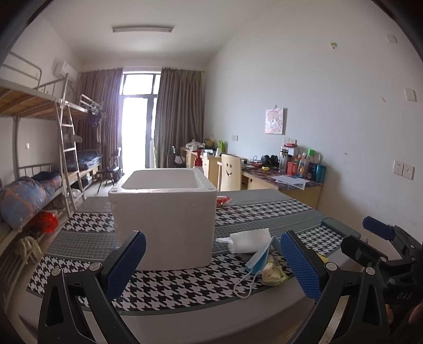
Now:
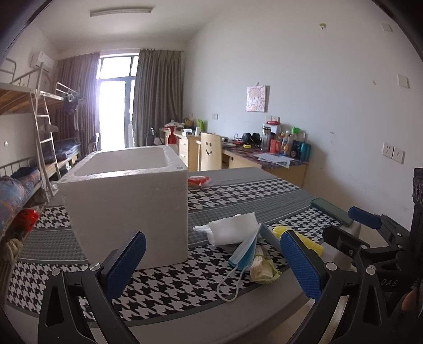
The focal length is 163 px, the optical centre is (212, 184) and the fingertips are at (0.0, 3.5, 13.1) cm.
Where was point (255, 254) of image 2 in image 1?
[267, 261]
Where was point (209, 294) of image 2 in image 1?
[227, 292]
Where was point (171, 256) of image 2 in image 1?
[197, 261]
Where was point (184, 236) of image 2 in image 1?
[210, 243]
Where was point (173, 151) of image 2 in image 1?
[202, 174]
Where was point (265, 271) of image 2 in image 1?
[274, 274]
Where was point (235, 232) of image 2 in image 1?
[251, 243]
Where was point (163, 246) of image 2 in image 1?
[192, 250]
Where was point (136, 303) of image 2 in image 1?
[164, 296]
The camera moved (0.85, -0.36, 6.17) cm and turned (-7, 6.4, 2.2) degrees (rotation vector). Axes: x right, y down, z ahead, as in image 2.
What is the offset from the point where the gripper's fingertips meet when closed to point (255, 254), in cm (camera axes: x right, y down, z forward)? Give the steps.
Same point in image 1: (267, 261)
Lens distortion: too large to triangulate
Estimated depth: about 23.0 cm
Right of the camera: about 6.6 cm
Down from the camera: about 10.9 cm
Offset = (right, down, depth) - fingertips = (6.6, 10.9, 23.0) - (0.0, 3.5, 13.1) = (6.6, 7.4, 9.9) cm
Would the fingertips close on that exact spot? no
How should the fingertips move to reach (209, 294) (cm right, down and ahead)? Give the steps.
Same point in image 1: (227, 292)
Lens distortion: large, but it has little effect on this depth
Without the rotation = (227, 292) rotated by (7, -6.4, -2.2) degrees = (212, 265)
Disparity in y = 265 - 294 = -29 px
Pixels from centre = 265 - 184 = 81 px
Depth = (focal length * move down - pixels from centre * move ahead) / disparity = (163 * (-0.36) - 81 * 6.17) / (-29) = (-58.68 - 499.77) / (-29) = -558.45 / (-29) = 19.3 cm
Right of the camera: about -0.4 cm
Down from the camera: about 15.6 cm
Offset = (right, down, depth) - fingertips = (-0.4, 15.6, 19.3) - (0.0, 3.5, 13.1) = (-0.4, 12.1, 6.2) cm
Would the fingertips close on that exact spot? no
